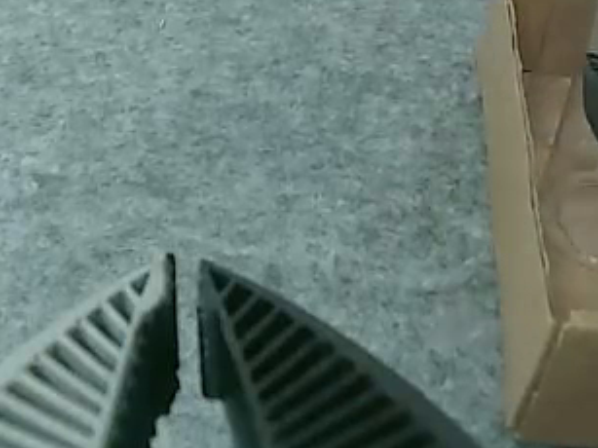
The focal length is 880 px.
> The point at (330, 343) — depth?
109 millimetres
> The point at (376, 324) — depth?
253 millimetres
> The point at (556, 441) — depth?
225 millimetres
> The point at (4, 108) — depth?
307 millimetres
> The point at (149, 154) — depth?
293 millimetres
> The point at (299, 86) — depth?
317 millimetres
